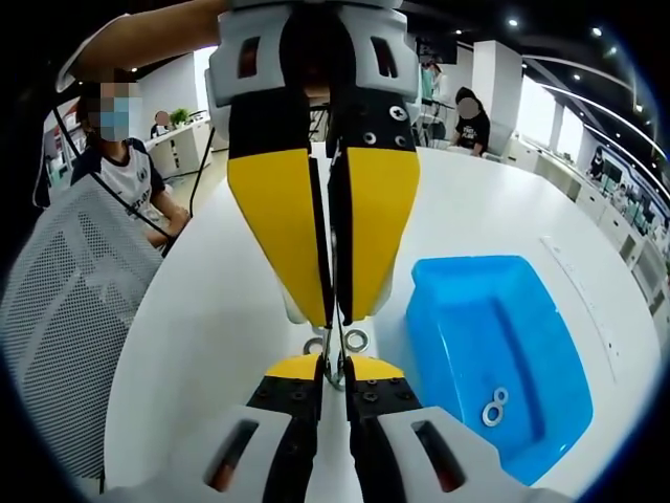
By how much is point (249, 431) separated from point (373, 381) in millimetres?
51

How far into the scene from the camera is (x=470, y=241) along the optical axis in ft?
0.809

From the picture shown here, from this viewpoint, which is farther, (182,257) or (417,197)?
(417,197)

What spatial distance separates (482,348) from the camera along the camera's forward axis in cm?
14.1

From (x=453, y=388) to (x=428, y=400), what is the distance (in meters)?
0.039

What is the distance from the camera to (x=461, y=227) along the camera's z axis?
26.8 centimetres

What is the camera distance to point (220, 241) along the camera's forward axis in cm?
24.2

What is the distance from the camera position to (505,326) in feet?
0.501

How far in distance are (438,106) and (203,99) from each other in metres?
4.469

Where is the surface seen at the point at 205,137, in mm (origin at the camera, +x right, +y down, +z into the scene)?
(-1980, -1785, 2563)

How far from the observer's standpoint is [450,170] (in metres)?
0.446

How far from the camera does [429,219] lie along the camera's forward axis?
11.02 inches

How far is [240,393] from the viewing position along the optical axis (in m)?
0.121

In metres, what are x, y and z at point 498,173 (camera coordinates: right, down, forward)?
(0.481, -0.246, 0.496)

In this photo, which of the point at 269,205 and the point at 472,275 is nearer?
the point at 269,205

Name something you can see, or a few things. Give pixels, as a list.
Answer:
- tweezers (332, 362)

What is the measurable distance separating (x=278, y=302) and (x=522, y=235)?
369mm

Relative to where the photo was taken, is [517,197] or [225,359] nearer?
[225,359]
